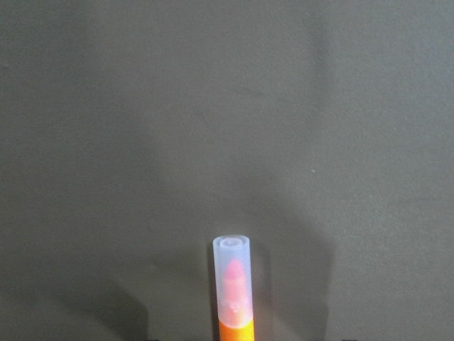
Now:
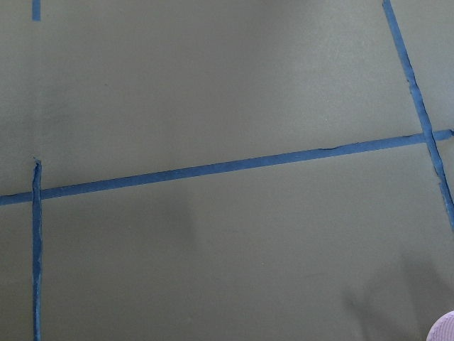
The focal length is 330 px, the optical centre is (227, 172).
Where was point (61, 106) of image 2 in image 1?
out of view
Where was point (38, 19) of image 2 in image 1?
out of view
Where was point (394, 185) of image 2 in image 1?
out of view
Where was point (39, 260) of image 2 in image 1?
out of view
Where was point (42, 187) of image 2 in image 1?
out of view
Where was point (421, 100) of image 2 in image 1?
out of view
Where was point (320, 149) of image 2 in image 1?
out of view
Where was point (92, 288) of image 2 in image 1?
out of view
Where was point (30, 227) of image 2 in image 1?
out of view
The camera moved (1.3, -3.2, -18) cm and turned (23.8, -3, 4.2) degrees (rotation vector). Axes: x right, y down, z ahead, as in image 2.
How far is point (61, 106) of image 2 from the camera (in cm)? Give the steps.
Same point in image 1: out of view, so can't triangulate
Depth: about 35.5 cm
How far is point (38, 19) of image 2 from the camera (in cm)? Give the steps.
Same point in image 1: out of view, so can't triangulate
Depth: about 38.1 cm
